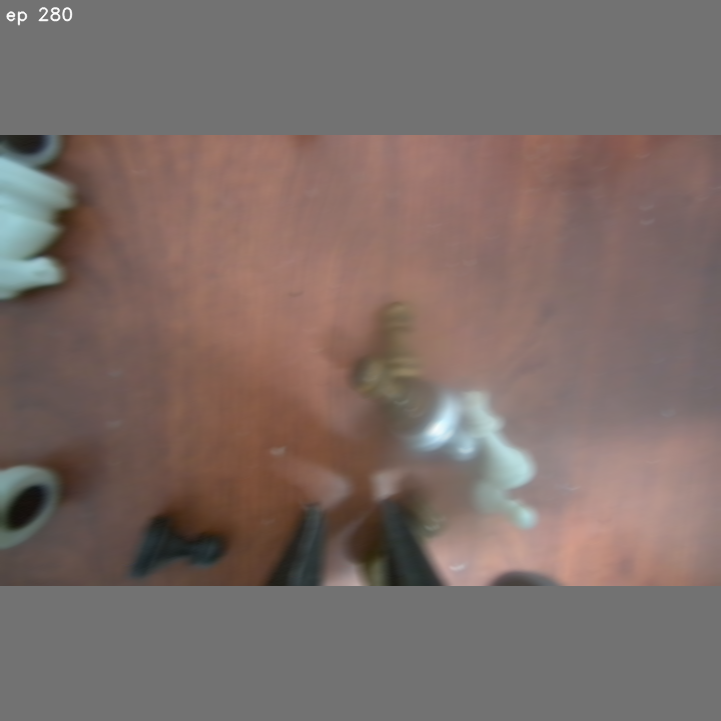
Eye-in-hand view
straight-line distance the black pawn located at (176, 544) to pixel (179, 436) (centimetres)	3
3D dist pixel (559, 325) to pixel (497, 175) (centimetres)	8
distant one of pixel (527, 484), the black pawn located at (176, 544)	pixel (527, 484)
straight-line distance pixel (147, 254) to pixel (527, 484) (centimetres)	19
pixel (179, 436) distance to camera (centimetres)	8
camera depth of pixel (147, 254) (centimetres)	8
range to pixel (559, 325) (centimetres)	13
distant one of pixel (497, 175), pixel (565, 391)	pixel (565, 391)
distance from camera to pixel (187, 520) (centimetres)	8
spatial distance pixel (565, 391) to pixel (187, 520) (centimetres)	18
